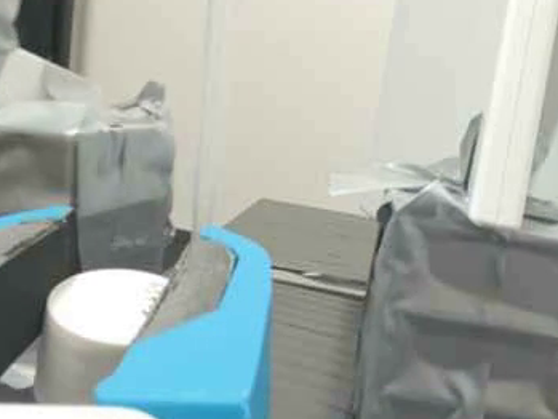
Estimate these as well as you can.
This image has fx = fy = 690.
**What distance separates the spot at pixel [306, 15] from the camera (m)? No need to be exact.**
1.08 metres.

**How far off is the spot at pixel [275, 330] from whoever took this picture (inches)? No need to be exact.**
17 inches.

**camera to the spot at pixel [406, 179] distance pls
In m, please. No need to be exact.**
0.33 metres.

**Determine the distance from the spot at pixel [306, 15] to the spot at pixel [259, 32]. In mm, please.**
82 millimetres.

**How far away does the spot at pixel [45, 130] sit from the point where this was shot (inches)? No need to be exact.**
13 inches.

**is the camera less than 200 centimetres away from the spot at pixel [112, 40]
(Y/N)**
Y.

